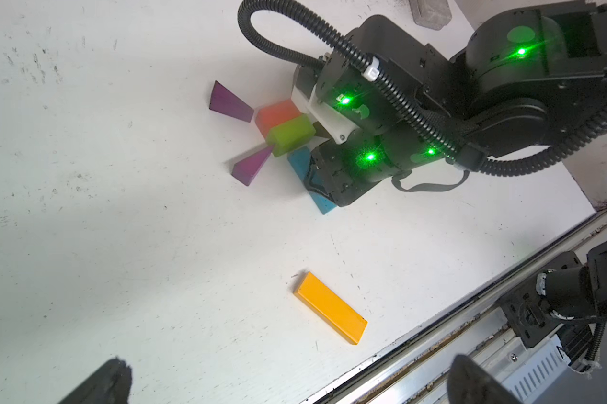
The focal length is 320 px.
Is the green brick within 30 mm of the gripper's line of approach? Answer yes or no.
No

How far must you still advance to be level with the green brick?
The green brick: 356 mm.

